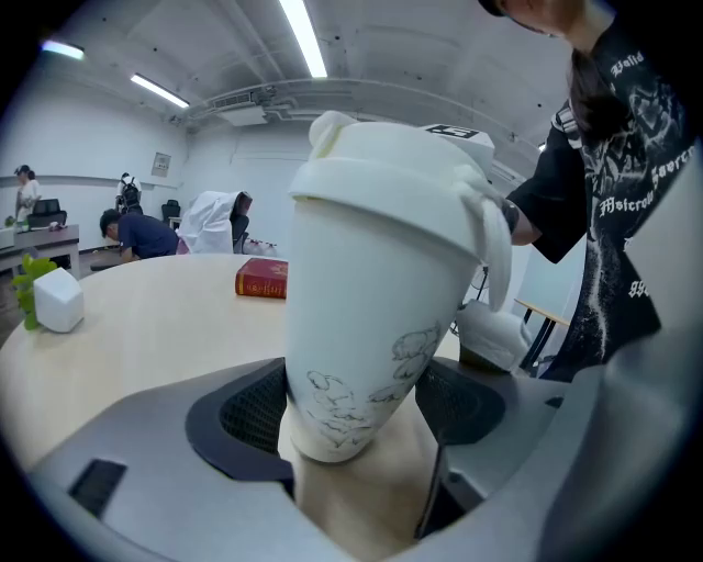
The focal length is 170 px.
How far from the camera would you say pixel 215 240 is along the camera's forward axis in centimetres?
66.4

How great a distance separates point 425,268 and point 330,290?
2.6cm

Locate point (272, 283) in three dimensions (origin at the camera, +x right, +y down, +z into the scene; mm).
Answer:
(-170, 9, 339)

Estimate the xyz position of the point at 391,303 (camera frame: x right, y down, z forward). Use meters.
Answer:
(0.010, 0.006, 0.042)

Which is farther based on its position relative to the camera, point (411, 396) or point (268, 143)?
point (268, 143)

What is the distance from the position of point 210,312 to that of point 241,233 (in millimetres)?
681

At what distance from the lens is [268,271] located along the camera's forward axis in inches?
14.58

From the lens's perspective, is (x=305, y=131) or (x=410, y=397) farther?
(x=305, y=131)

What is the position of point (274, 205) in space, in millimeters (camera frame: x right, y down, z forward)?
(-1465, -1392, 2822)

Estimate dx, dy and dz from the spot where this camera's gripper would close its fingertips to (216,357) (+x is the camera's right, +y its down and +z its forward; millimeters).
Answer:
(-175, 44, 52)

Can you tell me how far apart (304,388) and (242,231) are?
941 mm

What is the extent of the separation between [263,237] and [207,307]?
319.0 centimetres

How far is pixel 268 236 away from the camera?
2.943 m

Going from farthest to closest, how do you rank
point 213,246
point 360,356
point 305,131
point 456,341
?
point 305,131 > point 213,246 > point 456,341 > point 360,356

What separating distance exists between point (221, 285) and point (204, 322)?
16.4cm

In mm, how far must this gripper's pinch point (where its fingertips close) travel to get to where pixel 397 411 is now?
113

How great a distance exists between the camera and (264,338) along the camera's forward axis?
0.225m

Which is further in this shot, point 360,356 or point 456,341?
point 456,341

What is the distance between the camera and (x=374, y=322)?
1.75 inches

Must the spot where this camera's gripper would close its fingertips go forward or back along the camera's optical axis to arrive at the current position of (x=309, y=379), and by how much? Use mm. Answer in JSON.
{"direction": "back", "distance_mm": 51}

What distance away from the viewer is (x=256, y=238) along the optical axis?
296.5cm

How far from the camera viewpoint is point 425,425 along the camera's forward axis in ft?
0.450

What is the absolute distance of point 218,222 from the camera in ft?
2.231

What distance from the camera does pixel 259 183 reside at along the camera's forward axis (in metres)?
2.748

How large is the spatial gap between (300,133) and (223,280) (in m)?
3.595

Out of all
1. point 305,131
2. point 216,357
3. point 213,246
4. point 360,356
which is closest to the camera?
point 360,356

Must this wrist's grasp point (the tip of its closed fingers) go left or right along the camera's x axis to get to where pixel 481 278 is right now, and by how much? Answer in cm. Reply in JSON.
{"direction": "right", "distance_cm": 214.8}
